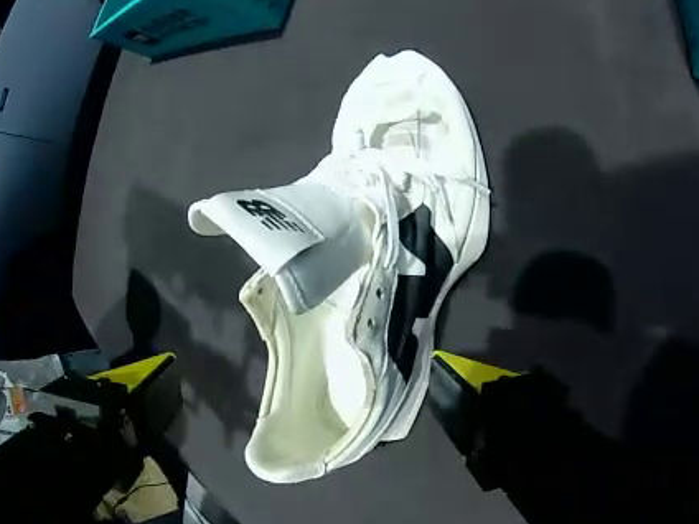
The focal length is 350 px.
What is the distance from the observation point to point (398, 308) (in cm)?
17.7

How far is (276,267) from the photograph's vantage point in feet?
0.35

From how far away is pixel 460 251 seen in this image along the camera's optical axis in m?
0.21

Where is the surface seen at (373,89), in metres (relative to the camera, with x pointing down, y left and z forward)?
(-0.108, -0.017, 0.201)

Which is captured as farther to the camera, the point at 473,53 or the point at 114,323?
the point at 114,323

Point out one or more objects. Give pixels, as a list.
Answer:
- shoe [363,269]

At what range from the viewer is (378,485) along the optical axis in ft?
0.88

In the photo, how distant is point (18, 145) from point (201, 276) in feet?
7.52

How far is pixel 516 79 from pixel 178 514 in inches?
57.21

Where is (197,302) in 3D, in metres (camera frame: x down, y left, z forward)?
(0.052, 0.186, 0.399)

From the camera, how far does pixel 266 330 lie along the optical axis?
0.640 ft

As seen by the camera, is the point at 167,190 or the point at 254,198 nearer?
the point at 254,198

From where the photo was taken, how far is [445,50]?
0.24 m

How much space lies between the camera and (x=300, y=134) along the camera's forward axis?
314mm

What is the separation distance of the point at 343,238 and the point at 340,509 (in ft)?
0.97

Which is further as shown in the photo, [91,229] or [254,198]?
[91,229]

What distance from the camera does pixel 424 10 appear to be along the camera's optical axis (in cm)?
24.2

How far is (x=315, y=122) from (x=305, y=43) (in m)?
0.10
